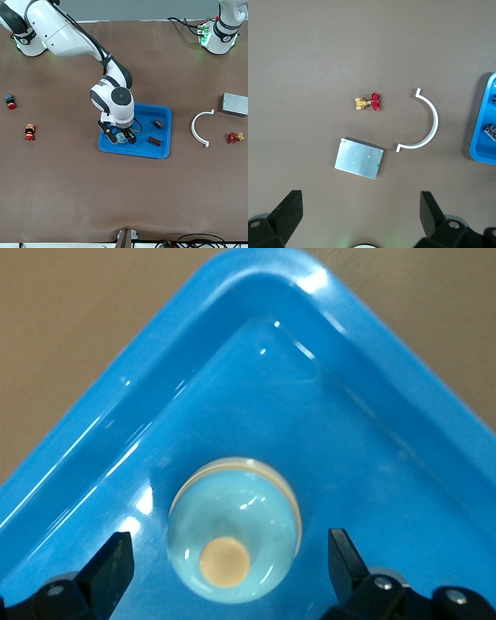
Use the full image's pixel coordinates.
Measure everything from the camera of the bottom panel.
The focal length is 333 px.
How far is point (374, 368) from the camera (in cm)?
13.6
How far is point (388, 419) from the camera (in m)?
0.158
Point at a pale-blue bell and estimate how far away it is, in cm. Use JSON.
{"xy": [233, 530], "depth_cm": 13.5}
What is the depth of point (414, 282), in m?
0.162
